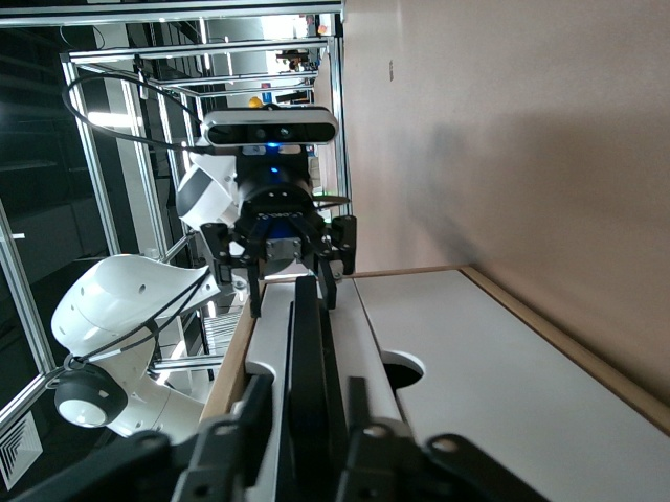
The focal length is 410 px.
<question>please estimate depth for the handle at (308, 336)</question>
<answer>I'd say 206 mm.</answer>
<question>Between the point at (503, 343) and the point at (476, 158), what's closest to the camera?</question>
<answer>The point at (503, 343) is closer.</answer>
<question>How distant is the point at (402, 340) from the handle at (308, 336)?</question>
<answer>approx 69 mm</answer>
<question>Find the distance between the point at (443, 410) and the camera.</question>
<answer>181 mm from the camera.</answer>
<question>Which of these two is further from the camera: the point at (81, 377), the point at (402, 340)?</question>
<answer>The point at (81, 377), it's more distant.</answer>
